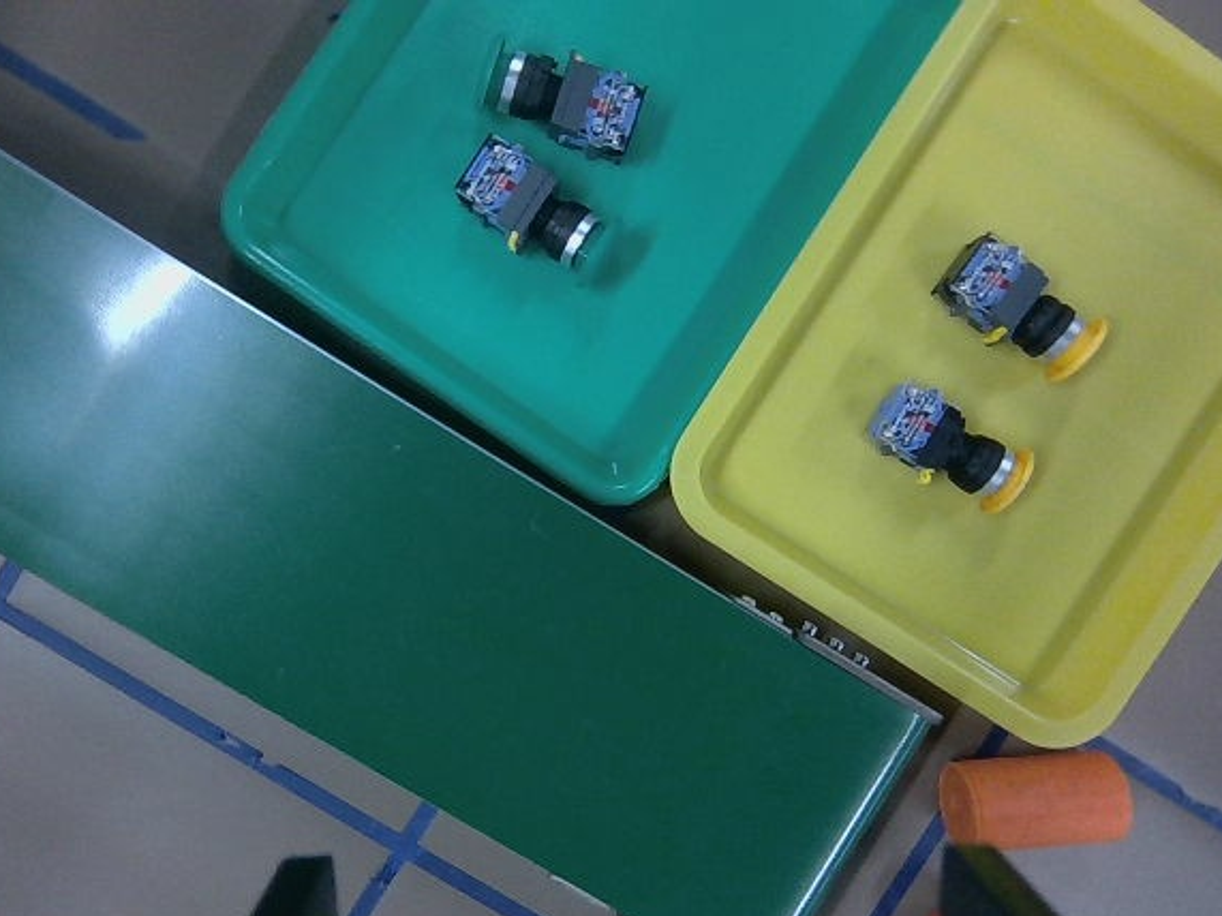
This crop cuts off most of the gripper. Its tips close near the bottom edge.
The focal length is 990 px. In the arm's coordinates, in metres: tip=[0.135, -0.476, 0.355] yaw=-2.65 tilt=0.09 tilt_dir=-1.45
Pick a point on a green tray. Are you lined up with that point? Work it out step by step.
Green tray: at (585, 369)
Going straight down, the gripper lands at: (567, 638)
Error right in the image ~ 0.014 m
Error up in the image ~ 0.131 m
Image right, in the arm's axes = (cos(yaw), sin(yaw)) = (cos(-2.65), sin(-2.65)) = (-0.882, -0.472)
Image up, in the arm's axes = (-sin(yaw), cos(yaw)) = (0.472, -0.882)
Move = error right * image right + error up * image up = 0.014 * (-0.882, -0.472) + 0.131 * (0.472, -0.882) = (0.049, -0.122) m
New position = tip + move = (0.135, -0.476) + (0.049, -0.122) = (0.184, -0.598) m
Distance to move = sqrt(0.049**2 + (-0.122)**2) = 0.131 m
Lined up (within 0.02 m)? 0.131 >= 0.02, so no
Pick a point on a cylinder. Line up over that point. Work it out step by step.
Cylinder: at (1056, 797)
Going straight down, the gripper lands at: (567, 638)
Error right in the image ~ 0.248 m
Error up in the image ~ -0.092 m
Image right, in the arm's axes = (cos(yaw), sin(yaw)) = (cos(-2.65), sin(-2.65)) = (-0.882, -0.472)
Image up, in the arm's axes = (-sin(yaw), cos(yaw)) = (0.472, -0.882)
Move = error right * image right + error up * image up = 0.248 * (-0.882, -0.472) + (-0.092) * (0.472, -0.882) = (-0.262, -0.036) m
New position = tip + move = (0.135, -0.476) + (-0.262, -0.036) = (-0.127, -0.512) m
Distance to move = sqrt((-0.262)**2 + (-0.036)**2) = 0.264 m
Lined up before the move (within 0.02 m)? 0.264 >= 0.02, so no
